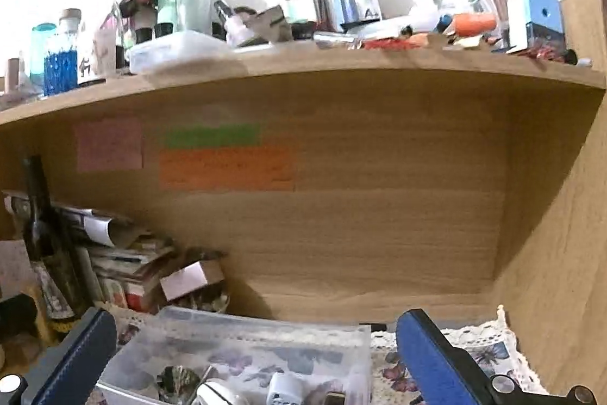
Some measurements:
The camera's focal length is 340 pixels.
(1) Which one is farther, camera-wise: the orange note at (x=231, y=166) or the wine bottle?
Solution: orange note
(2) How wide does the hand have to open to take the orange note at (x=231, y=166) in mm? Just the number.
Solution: 62
